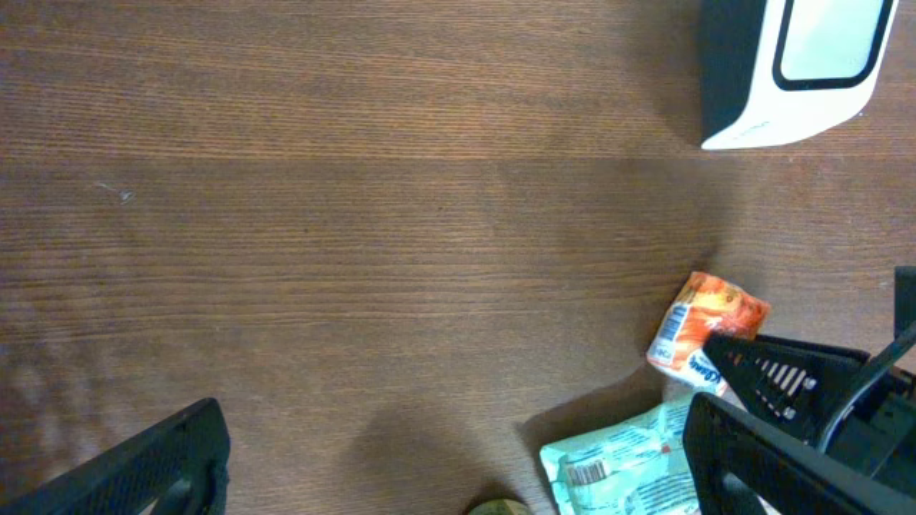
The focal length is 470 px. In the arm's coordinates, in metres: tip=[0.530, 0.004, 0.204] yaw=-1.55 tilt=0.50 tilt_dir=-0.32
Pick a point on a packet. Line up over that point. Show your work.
Packet: at (713, 306)
Going straight down, the gripper lands at: (399, 312)
Error right in the picture ≈ 0.212 m
Error up in the picture ≈ 0.004 m
Picture right, in the arm's axes = (cos(yaw), sin(yaw)) = (cos(-1.55), sin(-1.55)) = (0.021, -1.000)
Picture up, in the arm's axes = (-sin(yaw), cos(yaw)) = (1.000, 0.021)
Move = error right * picture right + error up * picture up = 0.212 * (0.021, -1.000) + 0.004 * (1.000, 0.021) = (0.008, -0.212) m
New position = tip + move = (0.530, 0.004) + (0.008, -0.212) = (0.538, -0.208) m
Length of the move = sqrt(0.008^2 + (-0.212)^2) = 0.212 m
Already lined up (within 0.02 m)? 0.212 >= 0.02, so no
